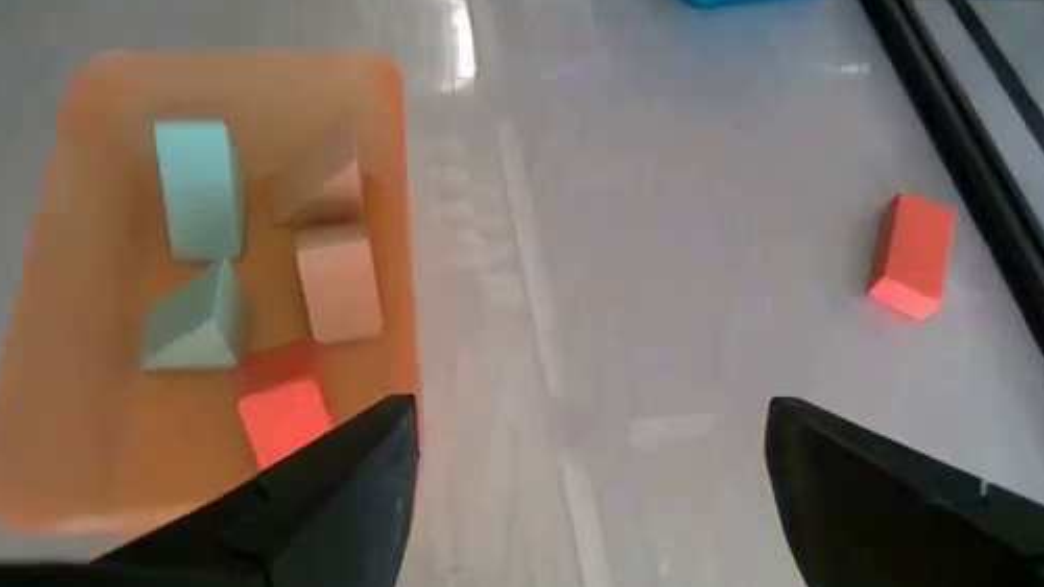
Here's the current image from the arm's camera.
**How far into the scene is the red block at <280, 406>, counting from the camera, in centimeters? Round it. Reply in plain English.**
It's roughly 25cm from the lens.

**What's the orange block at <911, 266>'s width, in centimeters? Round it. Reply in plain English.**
3cm or so.

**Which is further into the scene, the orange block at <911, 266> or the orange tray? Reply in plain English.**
That would be the orange block.

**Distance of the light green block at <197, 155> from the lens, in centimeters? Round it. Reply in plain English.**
I'd say 29cm.

